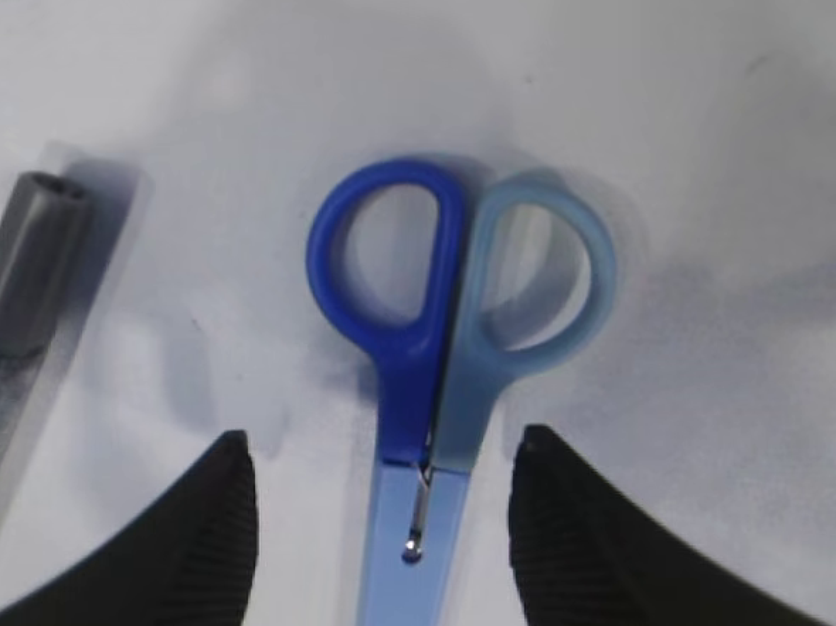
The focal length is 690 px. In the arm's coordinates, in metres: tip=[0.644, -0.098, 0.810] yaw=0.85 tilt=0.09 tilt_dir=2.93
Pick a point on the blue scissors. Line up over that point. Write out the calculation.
Blue scissors: pixel (432, 415)
Going straight down, the gripper lands at: (379, 430)
Gap right in the image ~ 0.009 m
Gap up in the image ~ 0.002 m
Image right, in the arm's axes = (cos(yaw), sin(yaw)) = (cos(0.85), sin(0.85)) = (0.660, 0.751)
Image up, in the arm's axes = (-sin(yaw), cos(yaw)) = (-0.751, 0.660)
Move = gap right * image right + gap up * image up = 0.009 * (0.660, 0.751) + 0.002 * (-0.751, 0.660) = (0.004, 0.008) m
Target = tip + move = (0.644, -0.098) + (0.004, 0.008) = (0.648, -0.090) m
Length of the move = sqrt(0.004**2 + 0.008**2) = 0.009 m
Lined up to begin with (within 0.02 m)? 0.009 < 0.02, so yes
